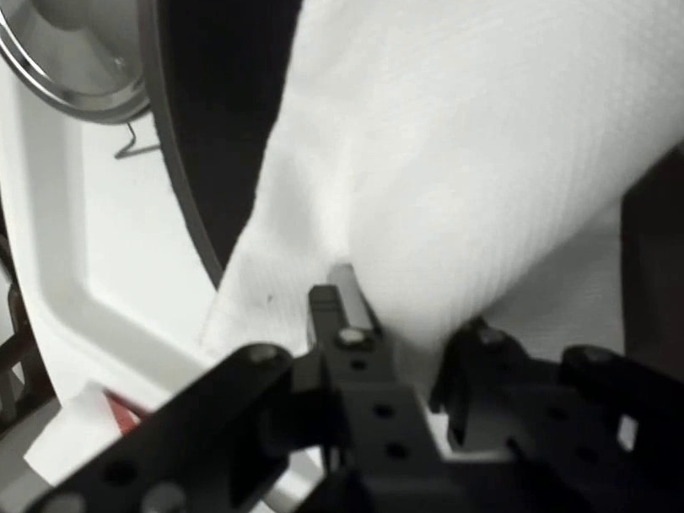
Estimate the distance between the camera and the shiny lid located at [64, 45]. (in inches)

8.4

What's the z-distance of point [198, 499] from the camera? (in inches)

3.7

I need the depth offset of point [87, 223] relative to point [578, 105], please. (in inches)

8.0

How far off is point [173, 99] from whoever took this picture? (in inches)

7.1

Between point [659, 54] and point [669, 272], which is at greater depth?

point [669, 272]

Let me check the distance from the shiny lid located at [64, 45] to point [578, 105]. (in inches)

7.0

